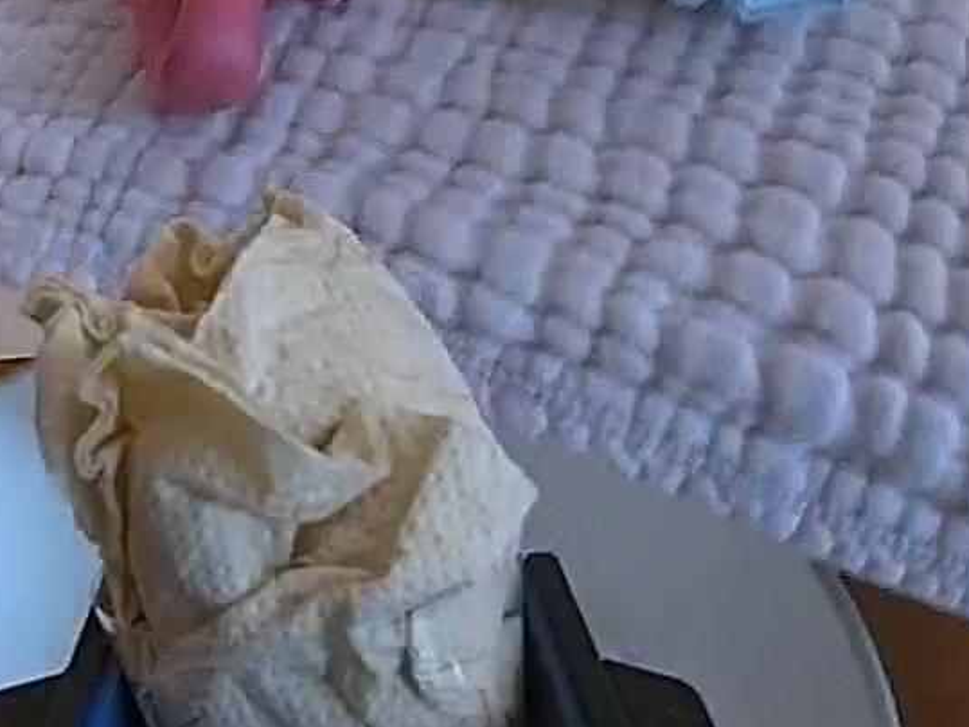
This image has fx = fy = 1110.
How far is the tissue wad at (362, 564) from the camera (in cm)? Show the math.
Physical size ~ 3.9 cm
Endpoints: (104, 610), (522, 536)
Size in the image = sqrt((522 - 104)**2 + (610 - 536)**2) = 424 px
Depth = focal length * physical size / size in the image = 1110 * 3.9 / 424 = 10.2 cm
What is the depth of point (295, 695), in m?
0.093
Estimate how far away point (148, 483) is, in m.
0.094
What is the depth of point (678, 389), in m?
0.166
